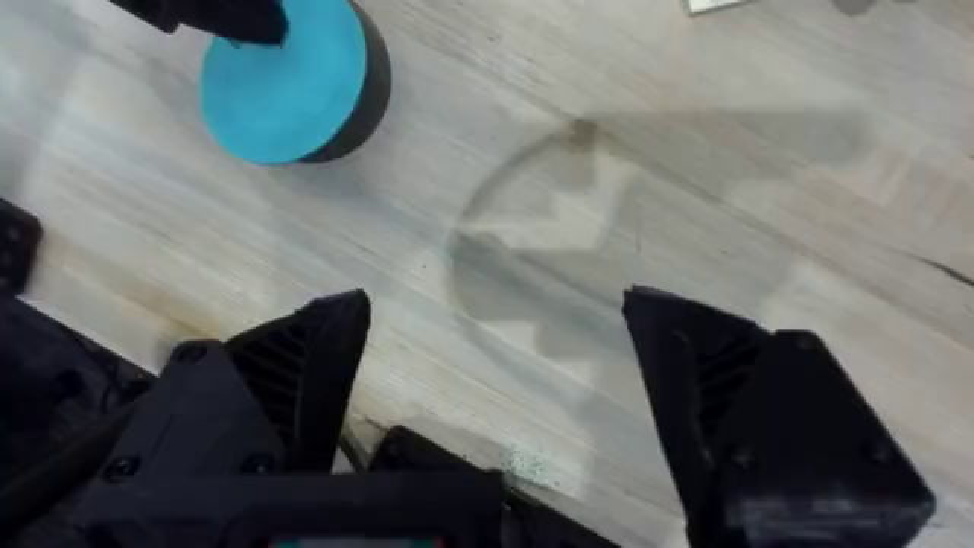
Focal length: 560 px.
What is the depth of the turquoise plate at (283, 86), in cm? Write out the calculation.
True size ≈ 11.5 cm
Edges: (201, 82), (390, 82)
Size in pixels = 390 − 201 = 189 px
Distance = focal length × true size ÷ size in pixels = 560 × 11.5 ÷ 189 = 34.1 cm
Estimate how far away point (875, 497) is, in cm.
14.3
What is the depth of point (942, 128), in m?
0.315
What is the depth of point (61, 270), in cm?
41.8
